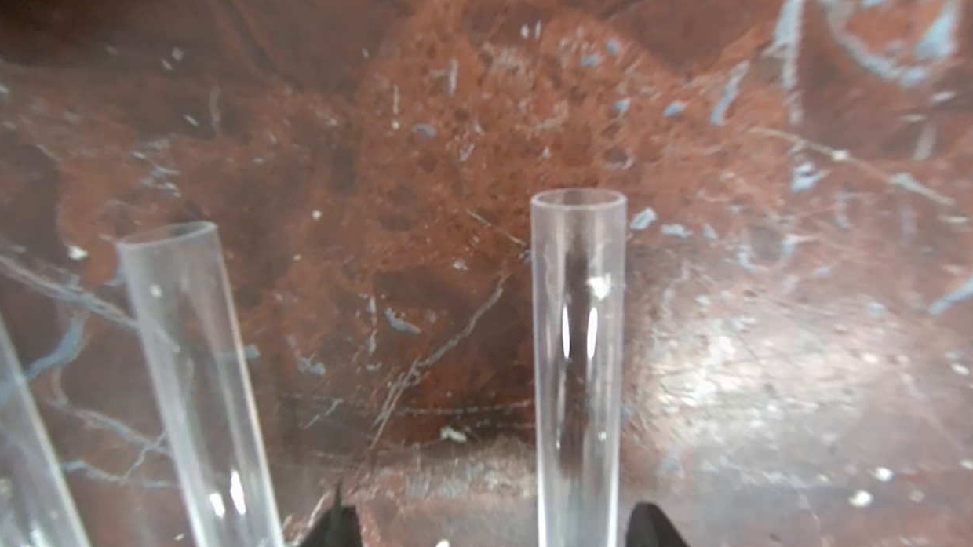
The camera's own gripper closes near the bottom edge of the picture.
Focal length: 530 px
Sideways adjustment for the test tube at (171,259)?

left: 60 mm

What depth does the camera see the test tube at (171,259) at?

99 mm

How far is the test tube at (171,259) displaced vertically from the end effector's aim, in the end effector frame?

up: 40 mm

